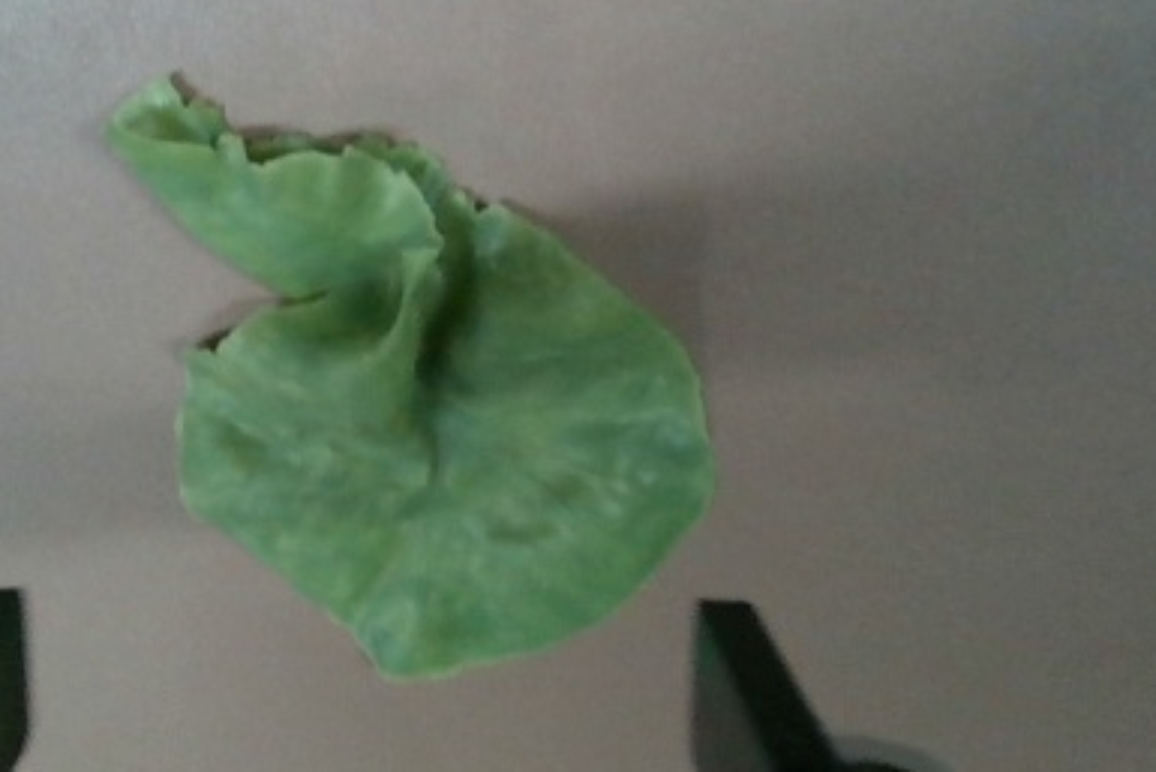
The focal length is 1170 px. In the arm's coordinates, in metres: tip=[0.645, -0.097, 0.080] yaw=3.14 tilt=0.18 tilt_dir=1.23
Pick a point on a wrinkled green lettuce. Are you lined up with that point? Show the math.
Wrinkled green lettuce: pixel (457, 434)
Going straight down, the gripper lands at: (406, 431)
Offset right in the image ≈ 0.010 m
Offset up in the image ≈ -0.003 m
Image right, in the arm's axes = (cos(yaw), sin(yaw)) = (cos(3.14), sin(3.14)) = (-1.000, 0.002)
Image up, in the arm's axes = (-sin(yaw), cos(yaw)) = (-0.002, -1.000)
Move = offset right * image right + offset up * image up = 0.010 * (-1.000, 0.002) + (-0.003) * (-0.002, -1.000) = (-0.010, 0.003) m
Goal = tip + move = (0.645, -0.097) + (-0.010, 0.003) = (0.635, -0.094) m
Distance to move = sqrt((-0.010)^2 + 0.003^2) = 0.010 m
Lined up (within 0.02 m)? 0.010 < 0.02, so yes
